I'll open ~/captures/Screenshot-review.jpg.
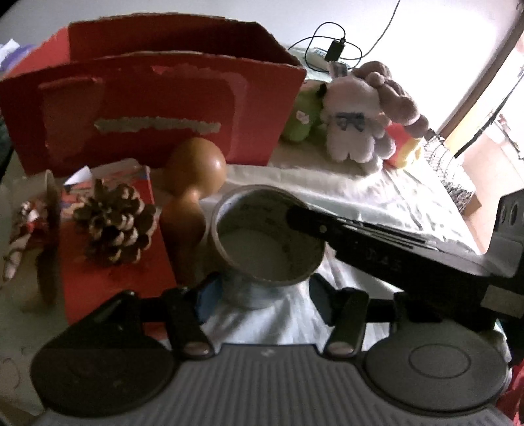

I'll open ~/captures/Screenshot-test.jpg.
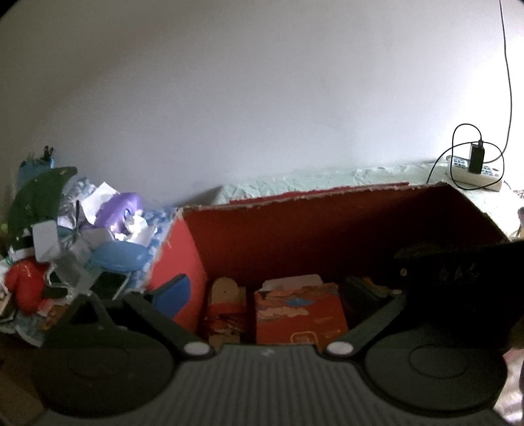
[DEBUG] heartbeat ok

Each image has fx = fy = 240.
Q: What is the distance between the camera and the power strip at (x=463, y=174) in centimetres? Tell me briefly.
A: Somewhere near 44.4 centimetres.
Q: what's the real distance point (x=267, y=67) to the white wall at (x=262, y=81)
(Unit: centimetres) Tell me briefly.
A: Best guess: 3.5 centimetres.
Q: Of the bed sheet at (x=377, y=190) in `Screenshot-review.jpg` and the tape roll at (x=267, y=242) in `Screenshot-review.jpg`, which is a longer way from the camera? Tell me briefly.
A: Probably the bed sheet.
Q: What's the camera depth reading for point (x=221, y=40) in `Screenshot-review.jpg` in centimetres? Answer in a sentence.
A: It's 26.3 centimetres away.
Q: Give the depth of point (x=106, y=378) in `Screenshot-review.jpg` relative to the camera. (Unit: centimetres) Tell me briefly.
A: Looks like 4.1 centimetres.
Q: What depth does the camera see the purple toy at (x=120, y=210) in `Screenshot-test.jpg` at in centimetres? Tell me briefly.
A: Maybe 45.1 centimetres.
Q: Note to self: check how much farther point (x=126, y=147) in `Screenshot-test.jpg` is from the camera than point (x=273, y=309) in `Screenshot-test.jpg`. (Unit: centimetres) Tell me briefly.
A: Estimated 34.0 centimetres.
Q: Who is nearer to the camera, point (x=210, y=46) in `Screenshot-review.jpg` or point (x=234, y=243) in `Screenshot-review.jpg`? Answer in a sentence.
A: Point (x=234, y=243) in `Screenshot-review.jpg` is the nearer one.
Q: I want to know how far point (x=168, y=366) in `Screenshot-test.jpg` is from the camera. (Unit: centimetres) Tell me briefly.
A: Depth: 4.9 centimetres.
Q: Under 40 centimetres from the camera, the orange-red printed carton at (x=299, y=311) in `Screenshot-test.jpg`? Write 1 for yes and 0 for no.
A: 1
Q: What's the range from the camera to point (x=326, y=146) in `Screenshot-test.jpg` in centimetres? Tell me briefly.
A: Estimated at 56.3 centimetres.
